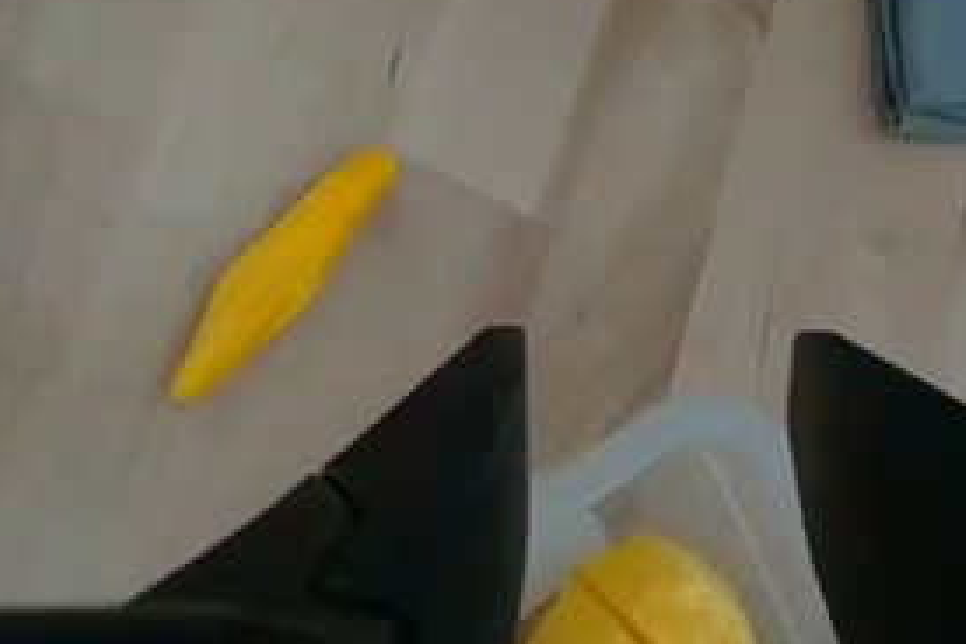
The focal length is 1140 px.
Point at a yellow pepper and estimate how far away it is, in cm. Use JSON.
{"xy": [274, 278], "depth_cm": 22.8}
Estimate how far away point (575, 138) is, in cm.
28.2
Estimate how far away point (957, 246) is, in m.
0.354
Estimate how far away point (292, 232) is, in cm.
23.2
